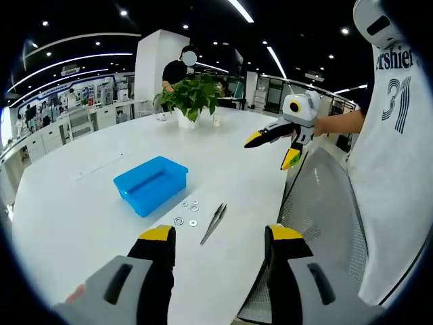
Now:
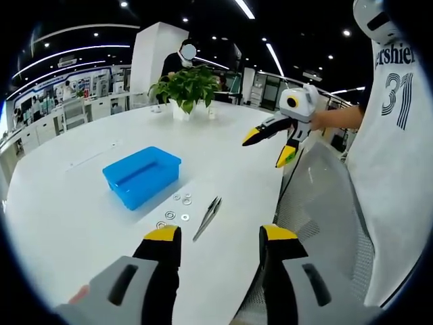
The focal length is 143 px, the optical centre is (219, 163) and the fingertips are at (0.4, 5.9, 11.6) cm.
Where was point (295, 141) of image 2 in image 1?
[299, 144]
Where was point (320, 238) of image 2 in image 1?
[321, 241]
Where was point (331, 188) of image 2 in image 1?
[332, 191]
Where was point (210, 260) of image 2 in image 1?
[215, 262]
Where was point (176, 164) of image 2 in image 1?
[183, 173]
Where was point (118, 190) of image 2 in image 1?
[128, 198]
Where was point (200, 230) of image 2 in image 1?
[207, 234]
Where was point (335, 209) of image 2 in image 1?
[336, 212]
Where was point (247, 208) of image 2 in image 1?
[251, 213]
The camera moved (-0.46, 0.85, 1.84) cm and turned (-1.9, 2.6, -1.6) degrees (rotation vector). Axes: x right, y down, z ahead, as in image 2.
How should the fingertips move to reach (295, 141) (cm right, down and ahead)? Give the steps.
Same point in image 1: (299, 144)
Lens distortion: too large to triangulate
Estimated depth ≈ 25.1 cm
Right of the camera ≈ 15.0 cm
Down from the camera ≈ -4.2 cm
Offset = (right, down, depth) - fingertips = (15.0, -4.2, 25.1) - (0.4, 5.9, 11.6) = (14.6, -10.1, 13.5) cm
Between the fingers? no
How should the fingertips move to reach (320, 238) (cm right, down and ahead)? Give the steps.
Same point in image 1: (321, 241)
Lens distortion: noticeable, but triangulation still works here
Corrected for the turn = (321, 241) rotated by (1.9, -2.6, 1.6) degrees = (308, 235)
Parallax in x = 308 - 320 = -12 px
Pixels from centre = 308 - 219 = 89 px
Depth = (focal length * move right - pixels from centre * move ahead) / parallax = (143 * (-0.46) - 89 * 1.84) / (-12) = (-65.78 - 163.76) / (-12) = -229.54 / (-12) = 19.1 cm
Right of the camera ≈ 19.1 cm
Down from the camera ≈ 14.3 cm
Offset = (right, down, depth) - fingertips = (19.1, 14.3, 19.1) - (0.4, 5.9, 11.6) = (18.7, 8.4, 7.5) cm
Between the fingers? no
